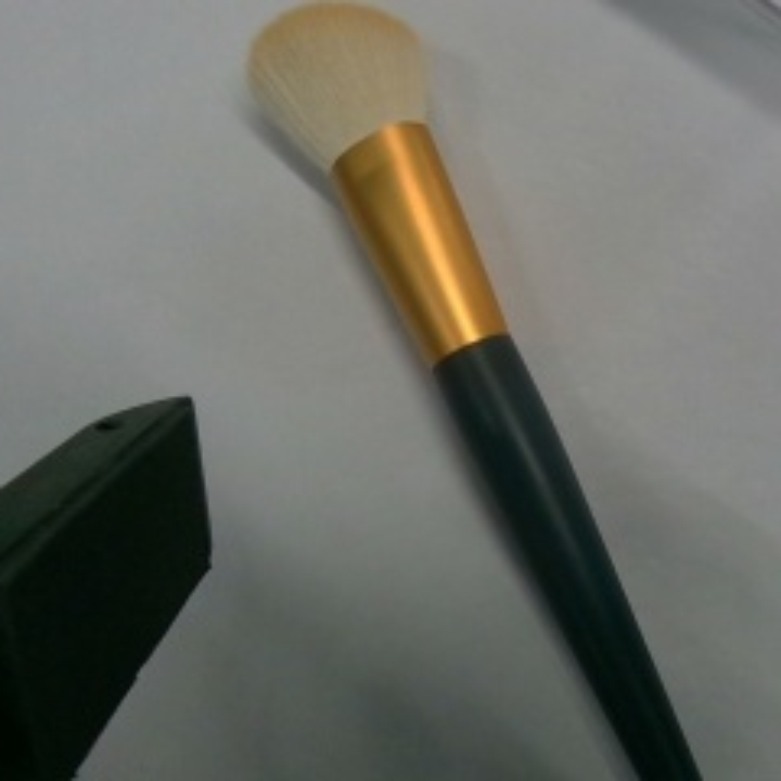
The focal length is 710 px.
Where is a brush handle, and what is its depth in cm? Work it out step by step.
Position in the image: (496, 405)
Edge pixels: (537, 585), (607, 550)
Apparent size = sqrt((607 - 537)^2 + (585 - 550)^2) = 78 px
Physical size: about 1.4 cm
Depth = focal length * physical size / apparent size = 710 * 1.4 / 78 = 12.7 cm
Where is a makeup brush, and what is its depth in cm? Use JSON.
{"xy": [340, 73], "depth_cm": 13.6}
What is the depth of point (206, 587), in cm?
13.7
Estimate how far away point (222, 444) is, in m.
0.14
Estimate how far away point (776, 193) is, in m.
0.15
